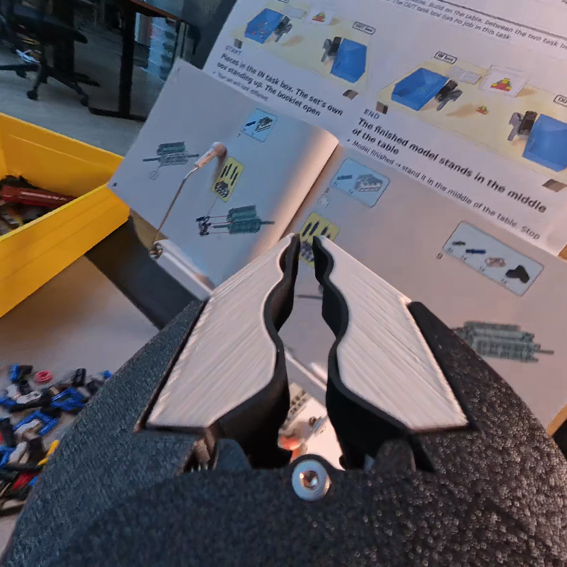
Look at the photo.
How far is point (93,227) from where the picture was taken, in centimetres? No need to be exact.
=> 46 centimetres
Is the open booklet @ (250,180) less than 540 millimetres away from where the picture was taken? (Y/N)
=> Y
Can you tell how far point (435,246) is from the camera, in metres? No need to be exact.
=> 0.18 metres
